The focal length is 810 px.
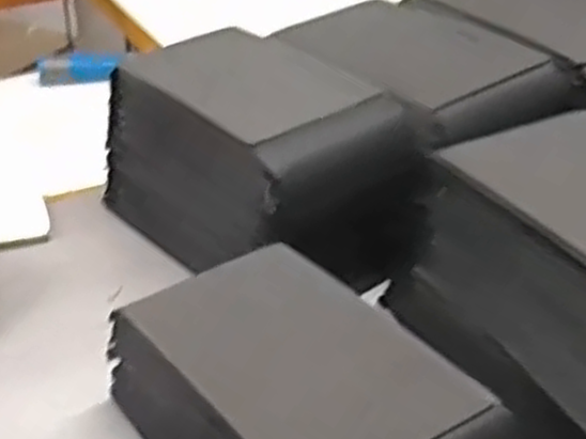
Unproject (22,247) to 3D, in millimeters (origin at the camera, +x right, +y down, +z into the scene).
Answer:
(-288, 27, 838)

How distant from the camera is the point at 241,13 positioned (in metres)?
1.38

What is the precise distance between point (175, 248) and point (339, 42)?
0.906ft

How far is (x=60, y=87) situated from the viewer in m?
1.14

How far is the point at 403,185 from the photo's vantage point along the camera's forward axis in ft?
2.56

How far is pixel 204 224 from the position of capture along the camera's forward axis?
0.83 meters

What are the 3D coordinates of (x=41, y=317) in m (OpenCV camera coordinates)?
(-0.246, 0.095, 0.768)

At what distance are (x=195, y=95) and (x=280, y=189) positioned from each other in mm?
118

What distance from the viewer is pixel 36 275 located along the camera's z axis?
81.0cm

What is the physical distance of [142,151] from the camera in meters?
0.84

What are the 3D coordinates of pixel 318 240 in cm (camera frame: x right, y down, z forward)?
(1.8, 2.1, 78.6)

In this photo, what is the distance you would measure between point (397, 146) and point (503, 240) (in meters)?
0.13

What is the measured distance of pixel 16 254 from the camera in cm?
82.7

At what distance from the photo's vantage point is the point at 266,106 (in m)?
0.75

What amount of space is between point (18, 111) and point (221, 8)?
1.413ft

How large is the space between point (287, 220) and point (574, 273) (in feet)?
0.77

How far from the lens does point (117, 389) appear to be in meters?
0.67
